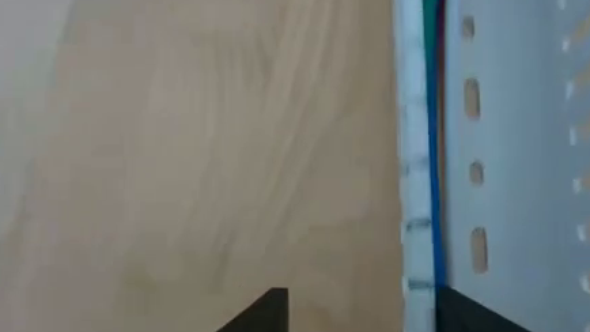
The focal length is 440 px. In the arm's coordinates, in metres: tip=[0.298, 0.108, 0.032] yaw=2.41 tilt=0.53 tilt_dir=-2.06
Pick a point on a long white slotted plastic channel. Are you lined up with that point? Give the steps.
Long white slotted plastic channel: at (555, 138)
Spot straight below the gripper: (358, 307)
Gap right in the image ≈ 0.062 m
Gap up in the image ≈ 0.052 m
Image right, in the arm's axes = (cos(yaw), sin(yaw)) = (cos(2.41), sin(2.41)) = (-0.744, 0.668)
Image up, in the arm's axes = (-sin(yaw), cos(yaw)) = (-0.668, -0.744)
Move = gap right × image right + gap up × image up = 0.062 × (-0.744, 0.668) + 0.052 × (-0.668, -0.744) = (-0.081, 0.003) m
Goal = tip + move = (0.298, 0.108) + (-0.081, 0.003) = (0.217, 0.111) m
Distance to move = √((-0.081)² + 0.003²) = 0.081 m
Lined up (within 0.02 m)? 0.081 ≥ 0.02, so no
